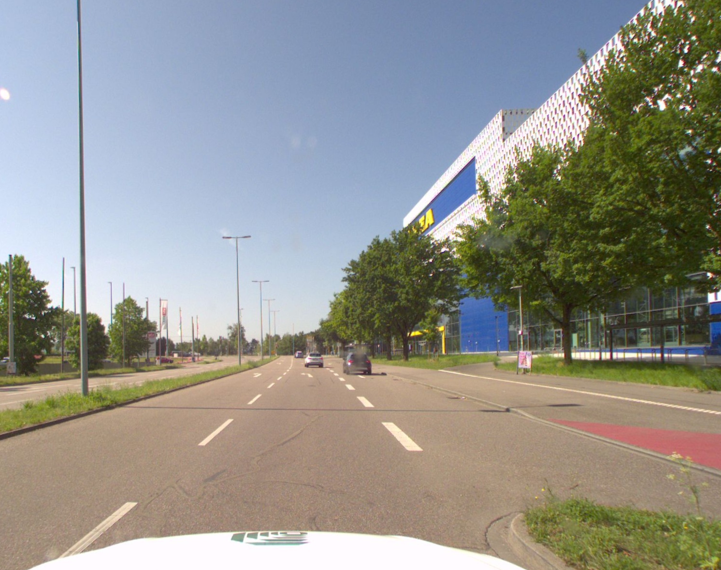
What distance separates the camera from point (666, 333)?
3229cm

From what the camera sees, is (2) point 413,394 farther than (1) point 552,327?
No

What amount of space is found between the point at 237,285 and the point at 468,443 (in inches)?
1427

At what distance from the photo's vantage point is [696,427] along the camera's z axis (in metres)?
9.77

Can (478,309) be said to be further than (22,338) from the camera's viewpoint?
Yes

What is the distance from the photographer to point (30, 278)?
35064 mm

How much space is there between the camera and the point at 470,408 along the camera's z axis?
1314 centimetres

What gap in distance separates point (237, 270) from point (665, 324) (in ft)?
101

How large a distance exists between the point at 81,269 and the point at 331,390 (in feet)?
33.3

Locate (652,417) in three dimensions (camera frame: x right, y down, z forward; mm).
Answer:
(5893, 2806, 10942)

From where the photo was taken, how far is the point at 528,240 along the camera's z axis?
2973 cm

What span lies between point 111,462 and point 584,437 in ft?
26.8

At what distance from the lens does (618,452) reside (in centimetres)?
784

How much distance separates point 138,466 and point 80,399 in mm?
6612

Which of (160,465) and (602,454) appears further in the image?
(602,454)

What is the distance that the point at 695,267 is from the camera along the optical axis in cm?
1999

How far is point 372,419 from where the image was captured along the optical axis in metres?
10.6

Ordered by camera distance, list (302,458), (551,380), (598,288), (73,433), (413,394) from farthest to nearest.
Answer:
1. (598,288)
2. (551,380)
3. (413,394)
4. (73,433)
5. (302,458)

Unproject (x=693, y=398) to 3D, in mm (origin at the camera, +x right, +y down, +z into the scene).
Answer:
(8369, 3018, 13913)

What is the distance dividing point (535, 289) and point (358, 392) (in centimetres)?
2016

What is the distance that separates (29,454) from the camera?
588 cm

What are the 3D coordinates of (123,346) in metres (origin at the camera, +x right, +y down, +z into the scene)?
(-32.40, 7.97, 58.61)

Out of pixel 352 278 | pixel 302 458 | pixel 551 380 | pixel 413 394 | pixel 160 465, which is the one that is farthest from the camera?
pixel 352 278
